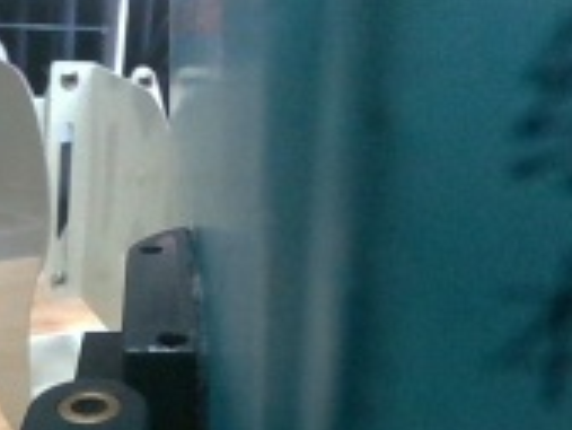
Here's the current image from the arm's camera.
point (49, 215) depth estimate (centimeters) = 27.1
point (140, 357) depth estimate (centimeters) = 8.9
farther target (point (130, 55), point (76, 89)) = point (130, 55)
depth of point (116, 231) (centimeters) = 39.3
point (59, 8) depth from viewpoint (centimeters) = 205.3
point (76, 89) to point (130, 55) straight line (centimeters) = 163.6
depth of point (120, 45) (centimeters) = 189.9
